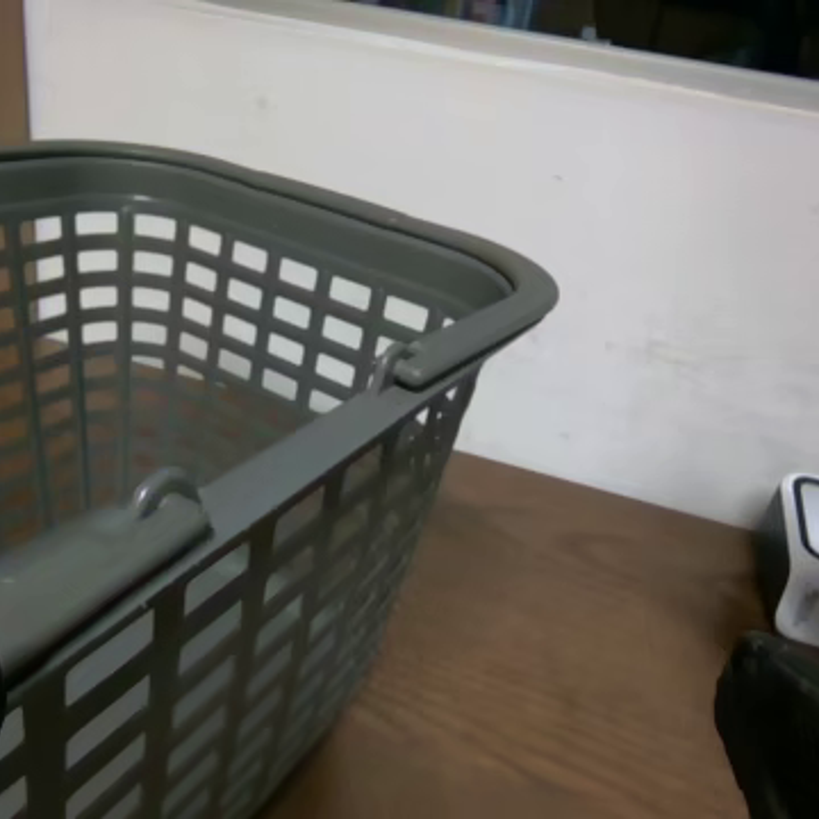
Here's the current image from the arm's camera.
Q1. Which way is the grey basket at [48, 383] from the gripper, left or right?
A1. left

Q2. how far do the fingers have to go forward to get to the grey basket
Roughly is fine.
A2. ~358 millimetres

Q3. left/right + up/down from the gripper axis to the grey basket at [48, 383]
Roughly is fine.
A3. left: 196 millimetres, then down: 119 millimetres

